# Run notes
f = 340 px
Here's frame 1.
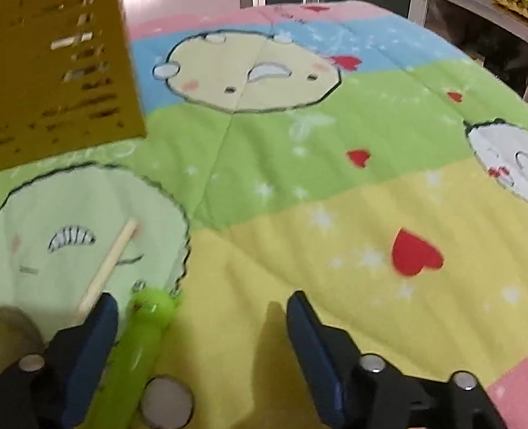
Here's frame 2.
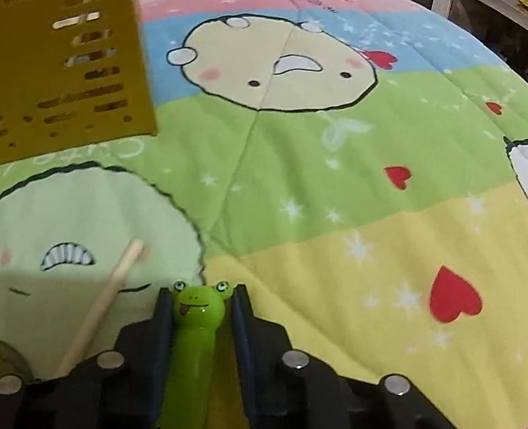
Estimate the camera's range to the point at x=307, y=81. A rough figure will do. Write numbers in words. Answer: Eight inches
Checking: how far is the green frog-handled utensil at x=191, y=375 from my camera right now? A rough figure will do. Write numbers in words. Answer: Four inches
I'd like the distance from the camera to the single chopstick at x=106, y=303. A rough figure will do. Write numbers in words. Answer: Five inches
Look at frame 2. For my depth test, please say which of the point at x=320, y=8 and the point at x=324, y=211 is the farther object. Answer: The point at x=320, y=8
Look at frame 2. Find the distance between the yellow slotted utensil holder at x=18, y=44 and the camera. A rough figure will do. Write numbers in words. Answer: Five inches
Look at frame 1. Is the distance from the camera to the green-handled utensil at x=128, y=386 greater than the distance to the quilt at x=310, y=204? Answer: No
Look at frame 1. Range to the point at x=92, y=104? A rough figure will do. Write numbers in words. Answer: Seven inches
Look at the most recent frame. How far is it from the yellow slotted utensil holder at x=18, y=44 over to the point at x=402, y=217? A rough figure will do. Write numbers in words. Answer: Eight inches
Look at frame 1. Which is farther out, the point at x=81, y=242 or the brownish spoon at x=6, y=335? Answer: The point at x=81, y=242
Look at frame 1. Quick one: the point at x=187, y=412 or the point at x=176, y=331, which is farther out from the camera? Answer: The point at x=176, y=331
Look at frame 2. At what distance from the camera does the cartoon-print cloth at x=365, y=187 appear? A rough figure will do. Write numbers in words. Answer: Six inches
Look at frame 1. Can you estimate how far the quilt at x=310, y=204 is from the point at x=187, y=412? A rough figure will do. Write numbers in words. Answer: Four inches
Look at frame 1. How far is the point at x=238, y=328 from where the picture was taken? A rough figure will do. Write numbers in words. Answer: Five inches
